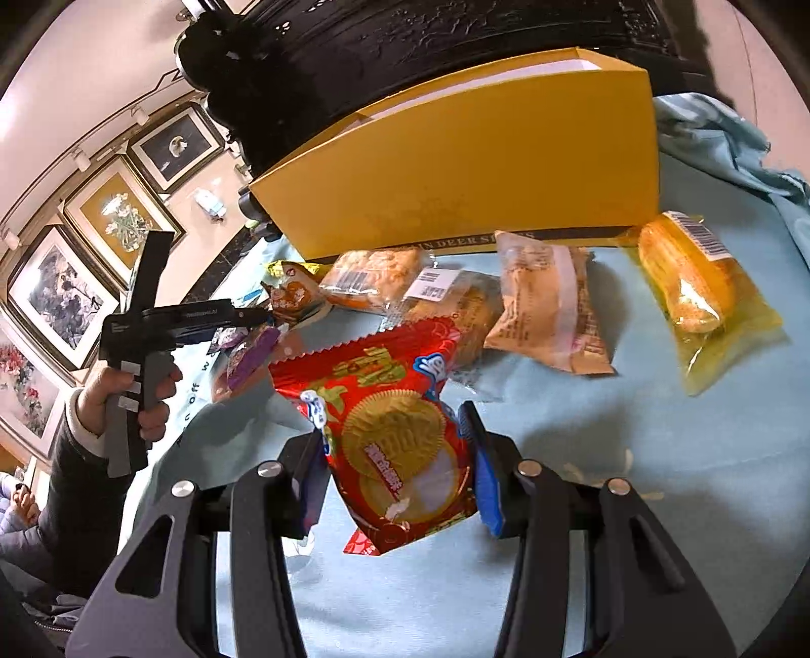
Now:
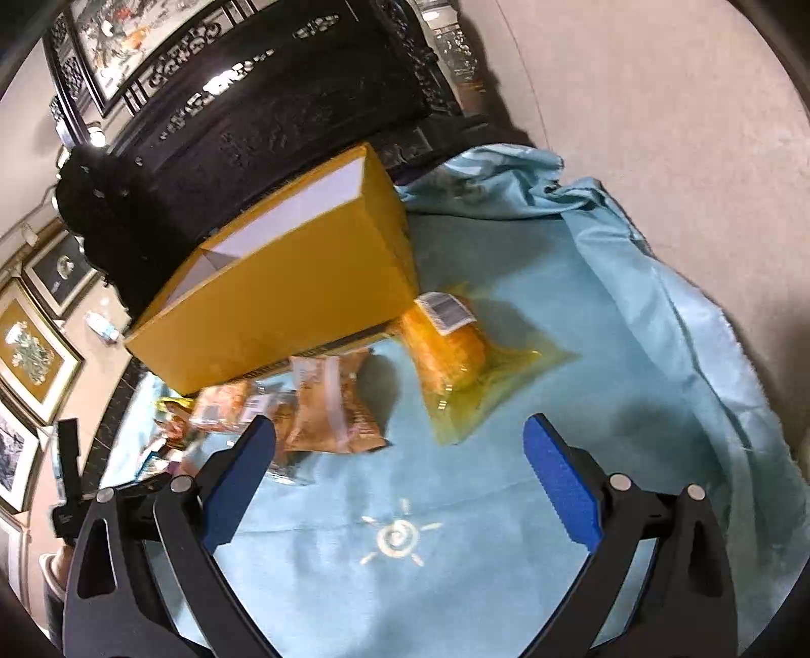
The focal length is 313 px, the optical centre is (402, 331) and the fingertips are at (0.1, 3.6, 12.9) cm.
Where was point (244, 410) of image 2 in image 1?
[411, 283]
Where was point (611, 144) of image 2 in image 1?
out of view
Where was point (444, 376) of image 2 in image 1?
[710, 308]
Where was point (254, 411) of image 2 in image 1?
[430, 286]
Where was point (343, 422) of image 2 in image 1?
[573, 329]
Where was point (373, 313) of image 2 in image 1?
[602, 213]
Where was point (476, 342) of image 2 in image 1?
[739, 282]
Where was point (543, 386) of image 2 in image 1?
[770, 360]
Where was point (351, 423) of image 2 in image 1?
[579, 332]
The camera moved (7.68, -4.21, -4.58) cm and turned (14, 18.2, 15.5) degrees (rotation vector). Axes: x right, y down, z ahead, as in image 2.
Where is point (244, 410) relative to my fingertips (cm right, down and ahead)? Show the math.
In image 1: (411, 283)
Lens distortion: too large to triangulate
Depth: about 23.3 cm
Right of the camera: about -13.3 cm
Down from the camera: about 6.7 cm
Offset = (right, down, depth) - fingertips = (-13.3, 6.7, 23.3) - (0.1, 3.6, 12.9) = (-13.4, 3.1, 10.4) cm
Between the fingers? no
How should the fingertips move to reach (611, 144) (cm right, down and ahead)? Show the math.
In image 1: out of view, so can't triangulate
Depth: about 17.2 cm
Right of the camera: about 16.6 cm
Down from the camera: about -14.8 cm
Offset = (right, down, depth) - fingertips = (16.6, -14.8, 17.2) - (0.1, 3.6, 12.9) = (16.5, -18.4, 4.3) cm
Between the fingers? no
